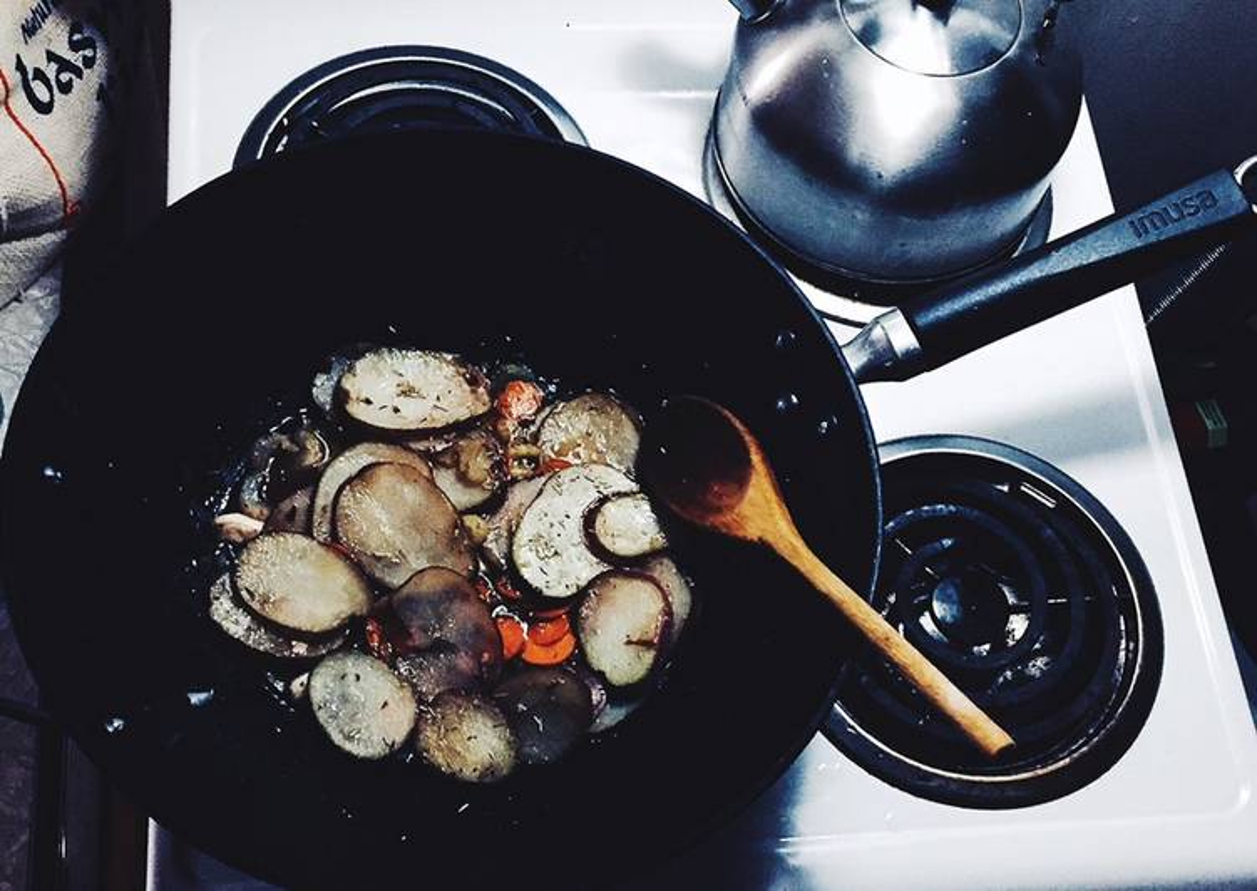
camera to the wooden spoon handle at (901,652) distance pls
84.6 cm
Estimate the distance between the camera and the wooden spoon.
89.3 cm
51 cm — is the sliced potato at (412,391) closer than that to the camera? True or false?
false
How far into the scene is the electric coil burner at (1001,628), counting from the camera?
94.8 cm
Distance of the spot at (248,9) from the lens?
103.5 cm
